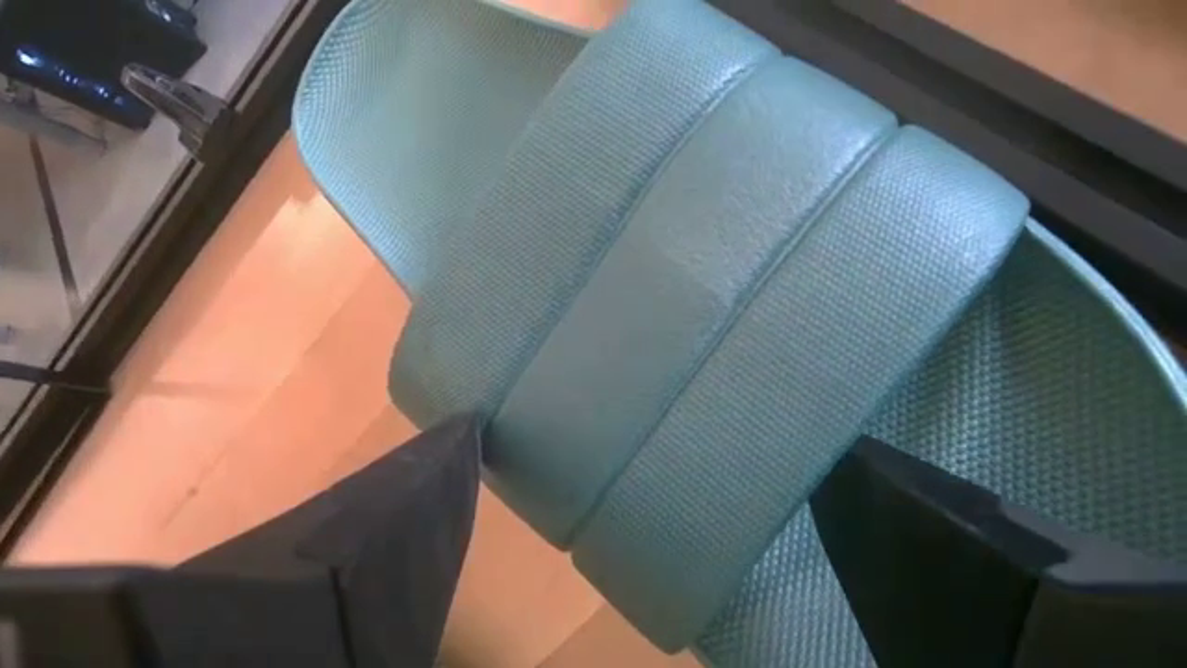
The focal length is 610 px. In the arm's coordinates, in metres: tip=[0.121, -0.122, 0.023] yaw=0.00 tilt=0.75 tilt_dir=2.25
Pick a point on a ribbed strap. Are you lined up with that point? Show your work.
Ribbed strap: pixel (863, 297)
Going straight down, the gripper lands at: (648, 434)
Error right in the image ≈ 0.039 m
Error up in the image ≈ 0.018 m
Image right, in the arm's axes = (cos(yaw), sin(yaw)) = (cos(0.00), sin(0.00)) = (1.000, 0.000)
Image up, in the arm's axes = (-sin(yaw), cos(yaw)) = (0.000, 1.000)
Move = error right × image right + error up × image up = 0.039 × (1.000, 0.000) + 0.018 × (0.000, 1.000) = (0.039, 0.018) m
New position = tip + move = (0.121, -0.122) + (0.039, 0.018) = (0.160, -0.104) m
Length of the move = √(0.039² + 0.018²) = 0.043 m
Lined up (within 0.02 m)? 0.043 ≥ 0.02, so no
